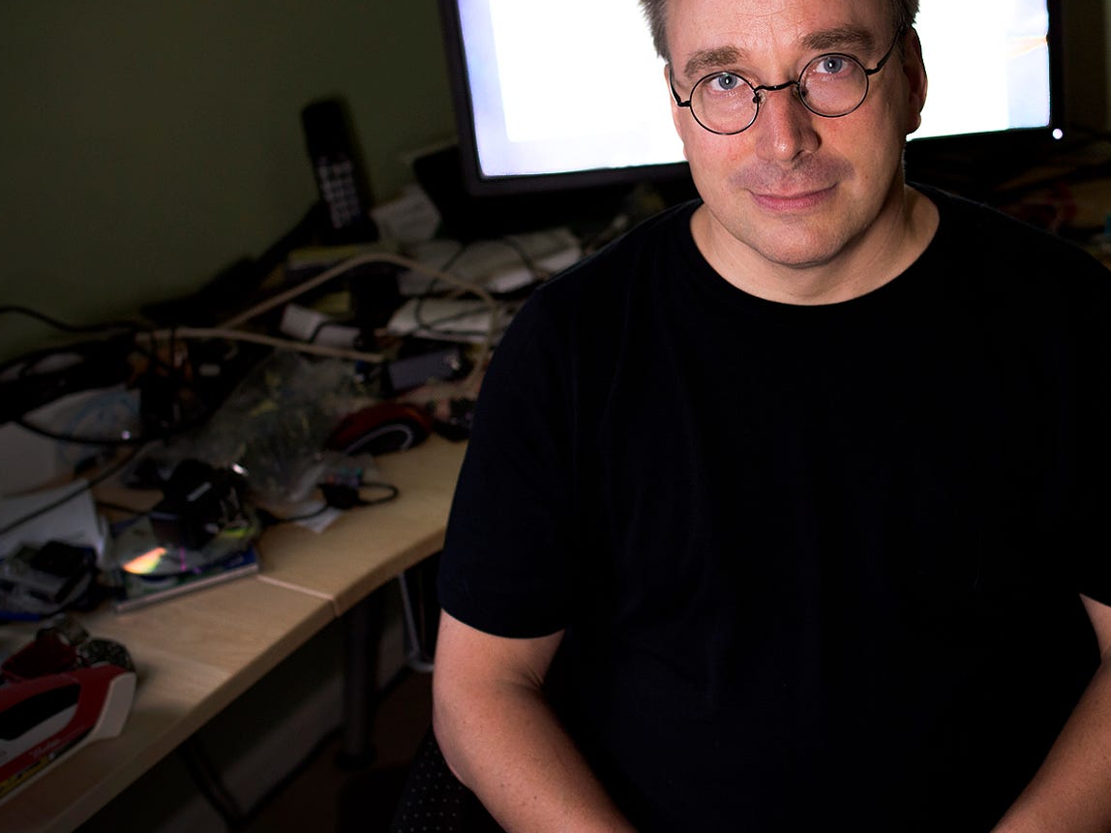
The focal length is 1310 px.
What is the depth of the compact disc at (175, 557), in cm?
131.6
